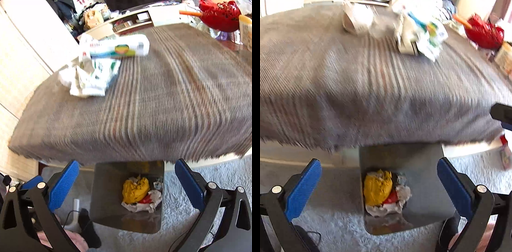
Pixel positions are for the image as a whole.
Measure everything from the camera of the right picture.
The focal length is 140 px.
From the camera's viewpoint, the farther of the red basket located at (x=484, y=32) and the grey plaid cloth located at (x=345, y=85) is the red basket.
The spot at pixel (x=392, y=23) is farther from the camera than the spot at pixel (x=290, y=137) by 117 mm.
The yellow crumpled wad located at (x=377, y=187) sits 387 mm from the camera.
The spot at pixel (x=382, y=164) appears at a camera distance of 440 mm.
